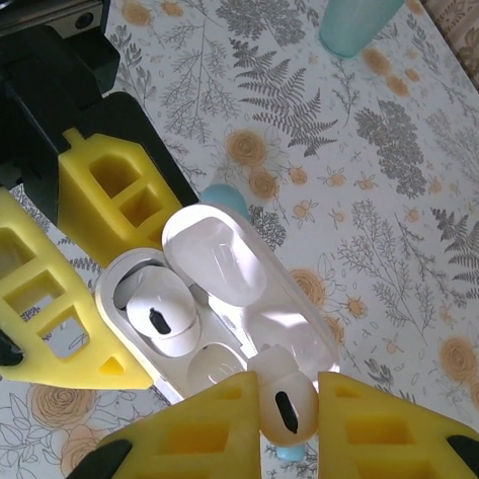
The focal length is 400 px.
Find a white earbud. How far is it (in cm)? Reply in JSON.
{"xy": [156, 299], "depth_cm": 9.0}
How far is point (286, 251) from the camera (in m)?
0.36
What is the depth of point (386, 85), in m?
0.49
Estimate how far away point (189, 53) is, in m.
0.40
